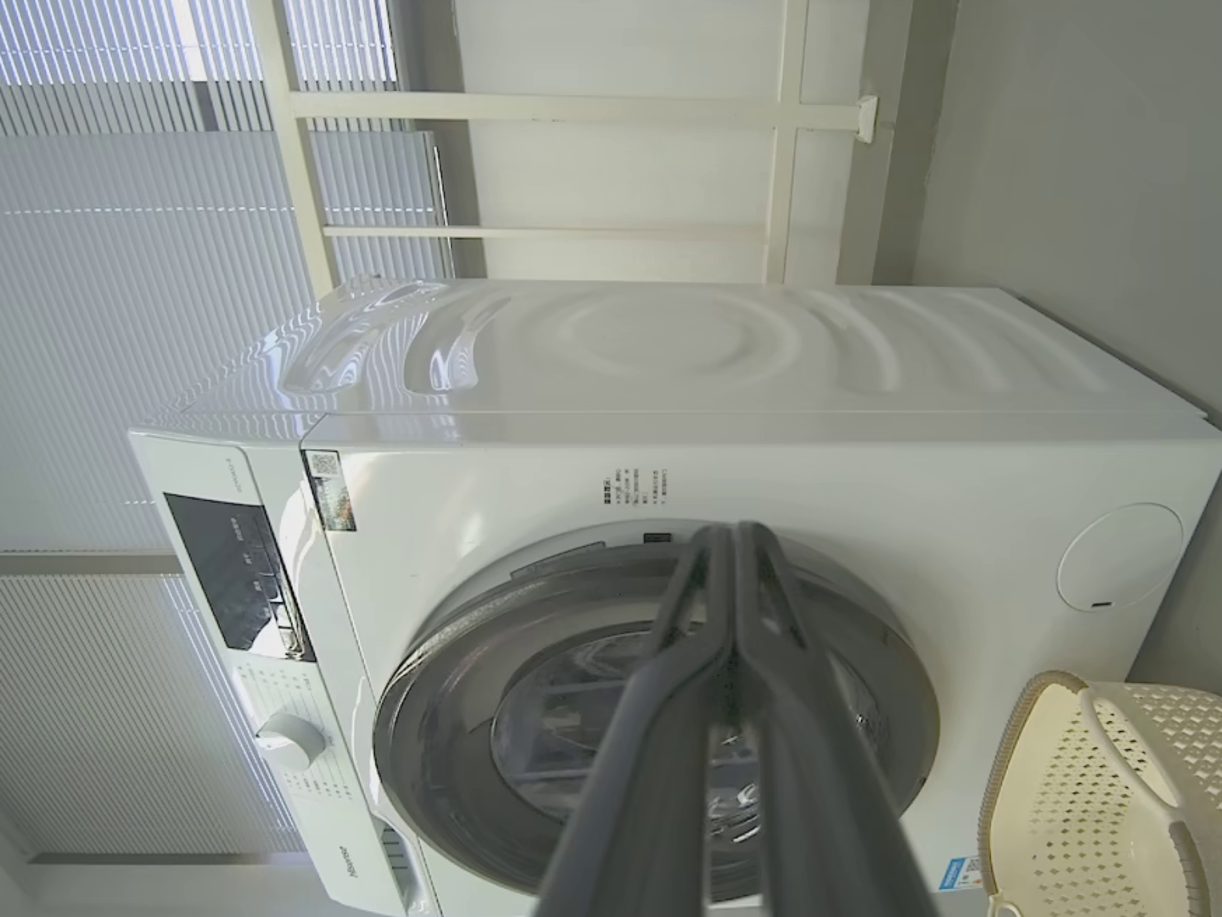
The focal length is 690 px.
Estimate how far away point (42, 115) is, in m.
1.052
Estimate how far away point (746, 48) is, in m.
1.061
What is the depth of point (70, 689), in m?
1.640
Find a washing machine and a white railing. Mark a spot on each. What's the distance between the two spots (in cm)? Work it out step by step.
Washing machine: pixel (441, 478), depth ≈ 46.5 cm
White railing: pixel (784, 114), depth ≈ 105.8 cm
Offset in the image plane ≈ 59.7 cm
Depth offset = 105.8 - 46.5 = 59.3 cm
Total distance = √(offset in the image plane² + depth offset²) = √(59.7² + 59.3²) = 84.1 cm
